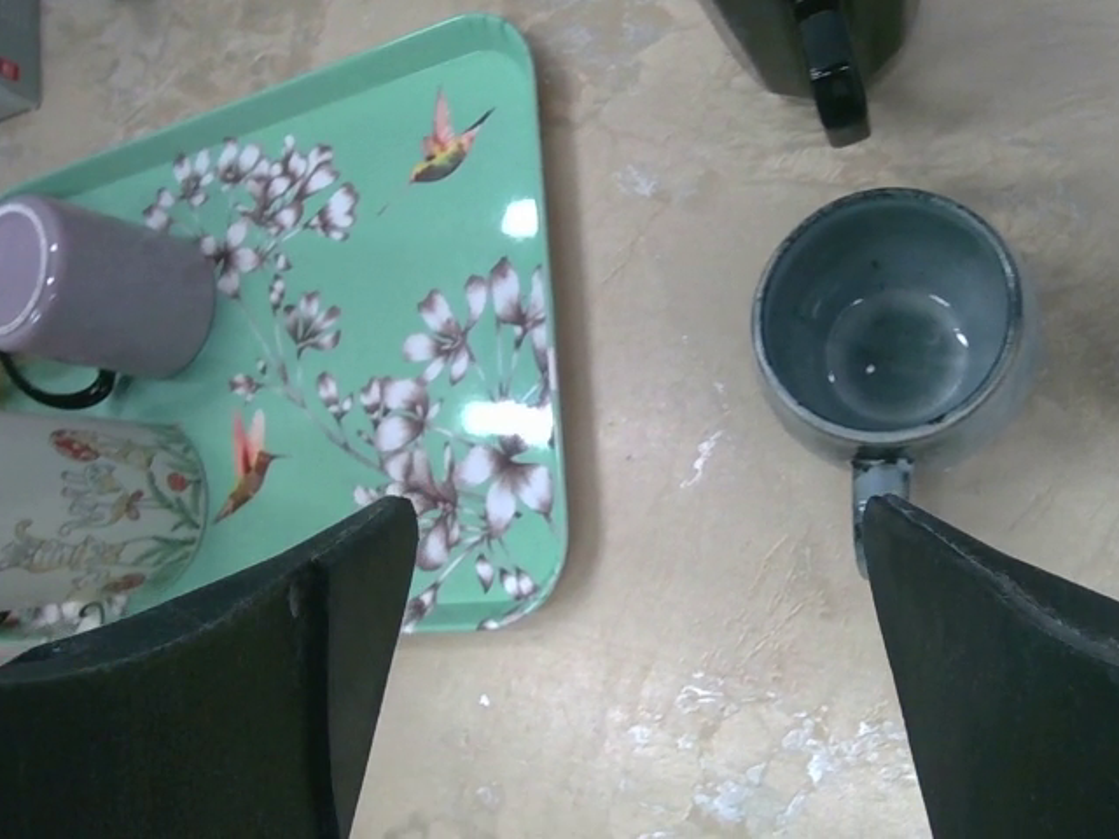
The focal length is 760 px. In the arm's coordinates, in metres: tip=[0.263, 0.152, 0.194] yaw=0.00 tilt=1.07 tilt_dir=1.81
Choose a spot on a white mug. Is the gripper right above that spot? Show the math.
White mug: pixel (48, 506)
Going straight down, the gripper lands at: (815, 521)
Offset right in the image ≈ -0.347 m
Offset up in the image ≈ 0.006 m
Image right, in the arm's axes = (cos(yaw), sin(yaw)) = (cos(0.00), sin(0.00)) = (1.000, 0.000)
Image up, in the arm's axes = (-sin(yaw), cos(yaw)) = (0.000, 1.000)
Move = offset right × image right + offset up × image up = -0.347 × (1.000, 0.000) + 0.006 × (0.000, 1.000) = (-0.347, 0.006) m
New position = tip + move = (0.263, 0.152) + (-0.347, 0.006) = (-0.084, 0.158) m
Length of the move = √((-0.347)² + 0.006²) = 0.347 m
Lined up (within 0.02 m)? 0.347 ≥ 0.02, so no
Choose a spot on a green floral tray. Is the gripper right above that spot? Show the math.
Green floral tray: pixel (352, 187)
Going straight down, the gripper lands at: (815, 521)
Offset right in the image ≈ -0.247 m
Offset up in the image ≈ 0.184 m
Image right, in the arm's axes = (cos(yaw), sin(yaw)) = (cos(0.00), sin(0.00)) = (1.000, 0.000)
Image up, in the arm's axes = (-sin(yaw), cos(yaw)) = (0.000, 1.000)
Move = offset right × image right + offset up × image up = -0.247 × (1.000, 0.000) + 0.184 × (0.000, 1.000) = (-0.247, 0.184) m
New position = tip + move = (0.263, 0.152) + (-0.247, 0.184) = (0.016, 0.336) m
Length of the move = √((-0.247)² + 0.184²) = 0.308 m
Lined up (within 0.02 m)? 0.308 ≥ 0.02, so no
